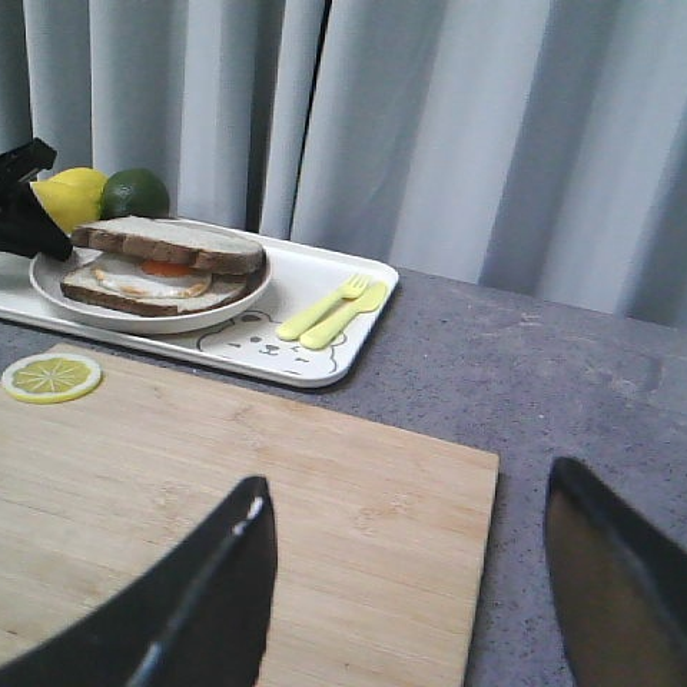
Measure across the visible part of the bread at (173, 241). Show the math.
True size: about 15.2 cm
Edges: (84, 224), (263, 259)
Size in pixels = sqrt((263 - 84)^2 + (259 - 224)^2) = 182 px
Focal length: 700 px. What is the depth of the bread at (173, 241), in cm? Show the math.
Depth = focal length * true size / size in pixels = 700 * 15.2 / 182 = 58.5 cm
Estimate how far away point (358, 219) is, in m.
0.827
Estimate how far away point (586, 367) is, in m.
0.649
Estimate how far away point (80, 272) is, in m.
0.594
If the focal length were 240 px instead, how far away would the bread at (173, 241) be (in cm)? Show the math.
Depth = focal length * true size / size in pixels = 240 * 15.2 / 182 = 20.0 cm
